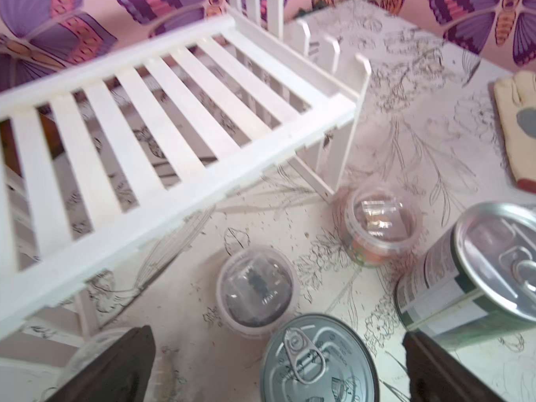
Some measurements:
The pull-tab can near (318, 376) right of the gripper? yes
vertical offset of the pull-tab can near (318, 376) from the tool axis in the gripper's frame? down by 3.2 in
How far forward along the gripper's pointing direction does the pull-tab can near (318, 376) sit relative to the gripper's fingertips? 1.5 in
